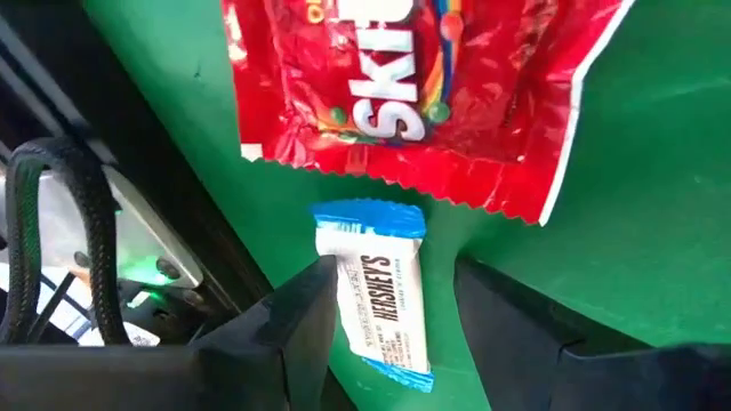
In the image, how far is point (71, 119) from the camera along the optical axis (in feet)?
0.34

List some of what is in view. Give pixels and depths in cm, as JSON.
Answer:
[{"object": "white-and-blue bar", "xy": [379, 299], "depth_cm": 12.3}, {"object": "red packet", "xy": [412, 93], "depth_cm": 7.0}]

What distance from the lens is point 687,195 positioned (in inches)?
2.98

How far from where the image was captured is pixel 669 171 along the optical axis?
0.241 feet

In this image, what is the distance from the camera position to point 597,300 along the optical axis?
0.10 metres

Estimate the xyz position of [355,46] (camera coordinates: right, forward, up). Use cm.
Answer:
(-0.2, 6.9, 3.0)

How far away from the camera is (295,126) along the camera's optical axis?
0.09 metres

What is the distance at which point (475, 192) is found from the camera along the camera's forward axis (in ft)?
0.26

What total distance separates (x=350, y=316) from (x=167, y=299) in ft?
0.24

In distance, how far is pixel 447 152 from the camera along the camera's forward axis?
3.15 inches

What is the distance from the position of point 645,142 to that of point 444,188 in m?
0.04

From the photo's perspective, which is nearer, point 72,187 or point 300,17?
point 300,17

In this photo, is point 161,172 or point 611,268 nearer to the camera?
point 611,268

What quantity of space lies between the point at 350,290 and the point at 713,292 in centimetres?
9.7

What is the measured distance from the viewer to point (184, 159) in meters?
0.12

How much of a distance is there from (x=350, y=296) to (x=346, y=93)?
0.07 m

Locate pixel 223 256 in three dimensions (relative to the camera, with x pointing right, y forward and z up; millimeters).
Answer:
(-55, 139, -18)

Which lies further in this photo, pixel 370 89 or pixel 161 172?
pixel 161 172
